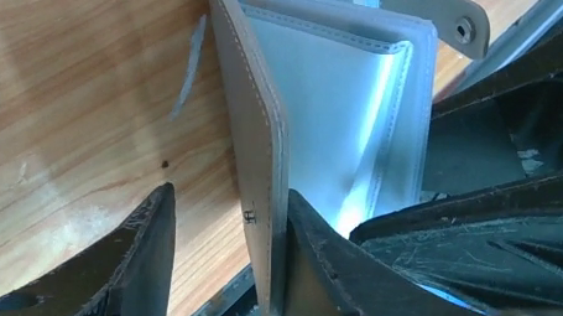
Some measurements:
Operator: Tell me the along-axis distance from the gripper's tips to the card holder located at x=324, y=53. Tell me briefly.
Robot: Roughly 21 mm.
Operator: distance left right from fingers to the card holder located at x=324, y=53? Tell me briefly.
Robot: 25 mm right to line up with the card holder located at x=324, y=53.
